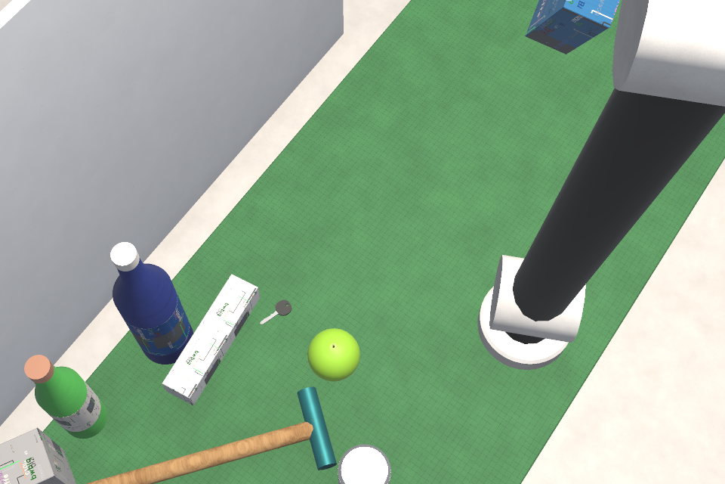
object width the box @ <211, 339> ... 0.05 m
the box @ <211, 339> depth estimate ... 1.36 m
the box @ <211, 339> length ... 0.19 m
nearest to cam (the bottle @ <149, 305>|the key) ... the bottle
